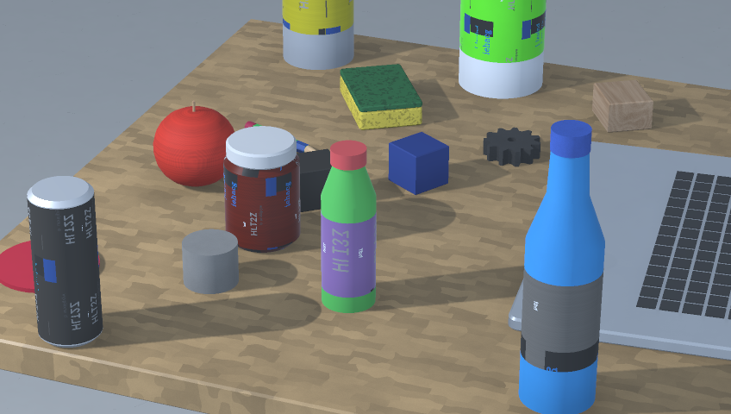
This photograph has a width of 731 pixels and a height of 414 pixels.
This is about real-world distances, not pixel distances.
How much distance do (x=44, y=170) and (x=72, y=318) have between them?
2477 mm

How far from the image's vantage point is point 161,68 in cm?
453.8

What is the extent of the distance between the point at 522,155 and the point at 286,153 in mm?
294

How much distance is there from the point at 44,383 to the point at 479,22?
5.033 ft

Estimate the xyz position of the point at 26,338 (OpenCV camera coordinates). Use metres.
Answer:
(-0.278, 0.108, 1.674)

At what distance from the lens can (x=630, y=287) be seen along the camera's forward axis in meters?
1.73

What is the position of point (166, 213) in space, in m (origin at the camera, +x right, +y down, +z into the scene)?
(-0.182, 0.006, 1.872)

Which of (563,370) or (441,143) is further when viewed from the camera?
(441,143)

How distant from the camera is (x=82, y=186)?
5.323 ft

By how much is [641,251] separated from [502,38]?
1.211 ft

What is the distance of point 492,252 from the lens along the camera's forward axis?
5.931 ft

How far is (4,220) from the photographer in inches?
153.22

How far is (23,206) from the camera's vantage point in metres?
3.94

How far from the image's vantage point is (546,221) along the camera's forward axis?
1.51 meters

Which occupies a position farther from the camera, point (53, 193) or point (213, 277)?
point (213, 277)

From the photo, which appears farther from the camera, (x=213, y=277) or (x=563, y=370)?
(x=213, y=277)

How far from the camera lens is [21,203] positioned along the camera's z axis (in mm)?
3952
